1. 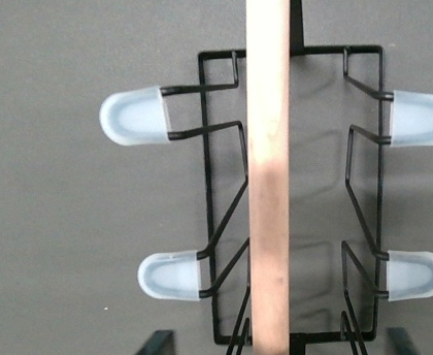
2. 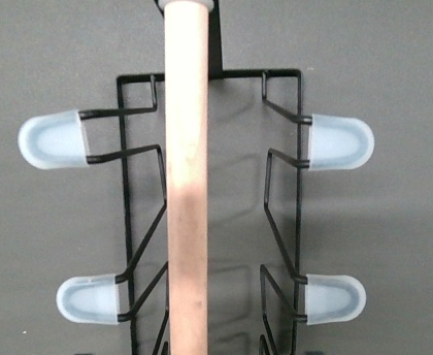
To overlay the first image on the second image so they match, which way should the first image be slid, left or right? left
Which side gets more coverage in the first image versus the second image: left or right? left
